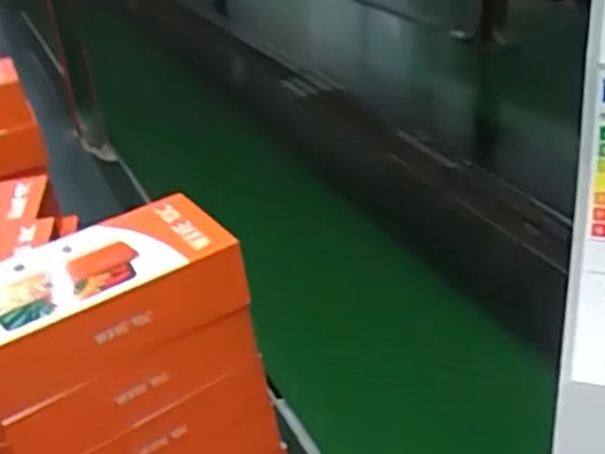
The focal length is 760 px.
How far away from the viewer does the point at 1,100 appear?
85.5 cm

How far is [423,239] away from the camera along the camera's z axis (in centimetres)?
128.8

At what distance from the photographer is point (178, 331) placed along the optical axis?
522 mm

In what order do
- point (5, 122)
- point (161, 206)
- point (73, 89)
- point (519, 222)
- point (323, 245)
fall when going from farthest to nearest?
point (323, 245)
point (73, 89)
point (519, 222)
point (5, 122)
point (161, 206)

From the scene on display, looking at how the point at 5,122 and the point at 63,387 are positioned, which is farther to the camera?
the point at 5,122

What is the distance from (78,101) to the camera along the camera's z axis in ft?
4.27

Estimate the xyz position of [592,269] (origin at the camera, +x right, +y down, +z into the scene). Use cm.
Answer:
(8.9, 1.3, 23.5)

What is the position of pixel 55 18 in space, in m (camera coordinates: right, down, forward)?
(-0.397, -0.335, 1.216)

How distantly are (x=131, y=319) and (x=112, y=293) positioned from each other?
21 millimetres

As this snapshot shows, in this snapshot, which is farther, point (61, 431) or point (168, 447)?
point (168, 447)

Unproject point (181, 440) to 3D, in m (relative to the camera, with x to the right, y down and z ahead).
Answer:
(-0.091, 0.161, 0.572)

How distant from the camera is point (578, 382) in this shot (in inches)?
9.46

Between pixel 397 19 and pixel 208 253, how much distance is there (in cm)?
164.1

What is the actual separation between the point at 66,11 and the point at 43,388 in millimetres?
866

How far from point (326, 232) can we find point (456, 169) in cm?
42.0

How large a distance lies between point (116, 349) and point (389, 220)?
0.90 meters

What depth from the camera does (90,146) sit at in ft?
4.25

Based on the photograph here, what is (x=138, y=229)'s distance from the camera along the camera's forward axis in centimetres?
54.9

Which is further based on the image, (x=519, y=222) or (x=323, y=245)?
(x=323, y=245)

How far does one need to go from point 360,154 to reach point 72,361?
909 mm

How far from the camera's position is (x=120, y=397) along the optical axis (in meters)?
0.52

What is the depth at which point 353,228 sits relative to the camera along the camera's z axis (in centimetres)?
147.0

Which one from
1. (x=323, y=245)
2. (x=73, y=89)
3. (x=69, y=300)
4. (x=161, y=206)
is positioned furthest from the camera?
(x=323, y=245)
